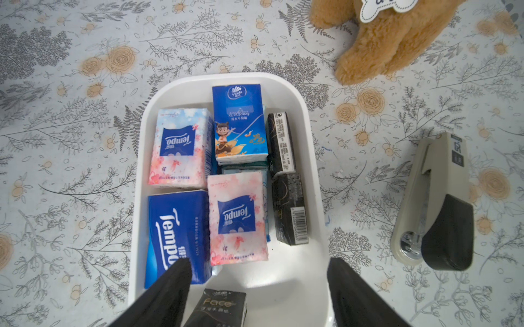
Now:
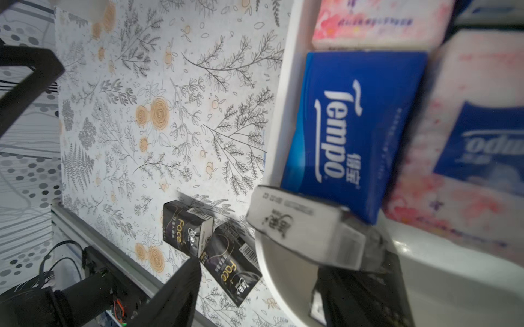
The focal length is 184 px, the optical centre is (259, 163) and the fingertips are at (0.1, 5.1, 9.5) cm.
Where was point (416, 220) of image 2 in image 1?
[221, 260]
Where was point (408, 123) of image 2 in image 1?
[204, 220]
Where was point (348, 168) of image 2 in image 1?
[180, 255]
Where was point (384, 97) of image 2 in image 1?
[188, 213]
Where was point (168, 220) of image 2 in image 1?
out of view
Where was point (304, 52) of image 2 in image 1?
[146, 190]
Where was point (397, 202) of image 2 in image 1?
[212, 254]
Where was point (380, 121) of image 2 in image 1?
[189, 225]
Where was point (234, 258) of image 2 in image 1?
out of view
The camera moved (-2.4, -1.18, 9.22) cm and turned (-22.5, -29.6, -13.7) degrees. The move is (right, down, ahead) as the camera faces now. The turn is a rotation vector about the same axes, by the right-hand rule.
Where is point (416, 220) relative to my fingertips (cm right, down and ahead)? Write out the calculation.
Match in image 1: (221, 260)
Lens distortion: small
Without the rotation = (221, 260) rotated by (22.5, 29.6, 13.7) degrees = (306, 180)
Shift in x = 306 - 416 = -110 px
Pixels from centre = 306 - 259 = 47 px
Depth = (focal length * move right - pixels from centre * move ahead) / shift = (184 * (-2.4) - 47 * 9.22) / (-110) = (-441.6 - 433.34) / (-110) = -874.94 / (-110) = 8.0 cm
Right of the camera: about 6.8 cm
Down from the camera: about 2.3 cm
From the fingertips = (right, down, depth) - fingertips = (6.8, 2.3, 8.0) - (0.1, 5.1, 9.5) = (6.7, -2.8, -1.5) cm
Would the fingertips close on that exact spot? no
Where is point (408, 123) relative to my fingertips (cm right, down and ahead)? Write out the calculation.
Match in image 1: (204, 220)
Lens distortion: small
Without the rotation = (204, 220) rotated by (22.5, 29.6, 13.7) degrees = (299, 142)
Shift in x = 299 - 408 = -109 px
Pixels from centre = 299 - 259 = 40 px
Depth = (focal length * move right - pixels from centre * move ahead) / shift = (184 * (-2.4) - 40 * 9.22) / (-109) = (-441.6 - 368.8) / (-109) = -810.4 / (-109) = 7.4 cm
Right of the camera = (x - centre x) * depth / focal length = (408 - 259) * 7.4 / 184 = 6.0 cm
Down from the camera = (y - centre y) * depth / focal length = (123 - 163) * 7.4 / 184 = -1.6 cm
From the fingertips = (right, down, depth) - fingertips = (6.0, -1.6, 7.4) - (0.1, 5.1, 9.5) = (5.9, -6.7, -2.1) cm
Would the fingertips close on that exact spot? no
